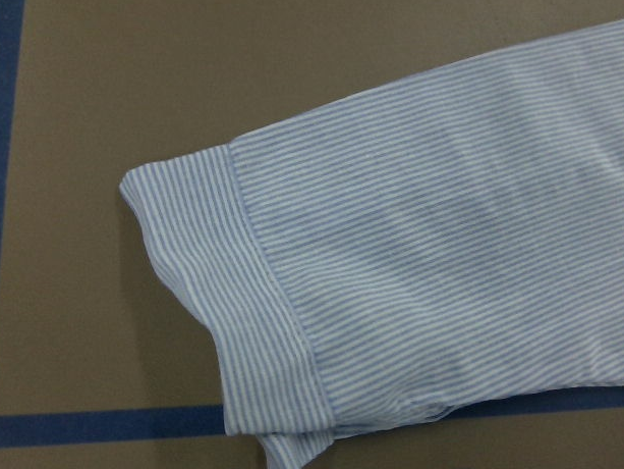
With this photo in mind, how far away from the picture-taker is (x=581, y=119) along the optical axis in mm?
212

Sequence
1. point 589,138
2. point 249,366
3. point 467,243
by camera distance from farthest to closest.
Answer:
1. point 589,138
2. point 467,243
3. point 249,366

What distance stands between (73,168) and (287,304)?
0.297ft

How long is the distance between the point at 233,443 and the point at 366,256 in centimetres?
8.1

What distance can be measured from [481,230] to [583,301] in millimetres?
52

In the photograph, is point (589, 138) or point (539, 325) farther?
point (589, 138)

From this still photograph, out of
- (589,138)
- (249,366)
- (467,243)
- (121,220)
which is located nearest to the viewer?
(249,366)

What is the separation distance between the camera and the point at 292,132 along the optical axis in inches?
7.31

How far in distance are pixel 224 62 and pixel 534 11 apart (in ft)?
0.482

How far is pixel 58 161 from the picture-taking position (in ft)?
0.555

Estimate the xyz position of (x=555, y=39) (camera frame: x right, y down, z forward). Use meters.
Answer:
(0.112, -0.090, 0.218)

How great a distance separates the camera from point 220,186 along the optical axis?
0.573 feet

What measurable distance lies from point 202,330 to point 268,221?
4.5 centimetres

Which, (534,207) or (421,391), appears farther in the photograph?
(534,207)

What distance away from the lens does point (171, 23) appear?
186 mm

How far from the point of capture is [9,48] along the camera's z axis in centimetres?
17.3

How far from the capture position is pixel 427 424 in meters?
0.176

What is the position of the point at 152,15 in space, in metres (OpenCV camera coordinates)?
(-0.063, -0.086, 0.185)

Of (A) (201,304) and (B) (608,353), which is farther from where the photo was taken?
(B) (608,353)

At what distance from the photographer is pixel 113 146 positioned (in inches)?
6.84

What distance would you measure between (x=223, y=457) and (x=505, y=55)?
201mm

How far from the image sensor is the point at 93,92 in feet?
0.577

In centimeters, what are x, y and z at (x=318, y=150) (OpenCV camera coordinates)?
(0.2, -3.3, 18.6)
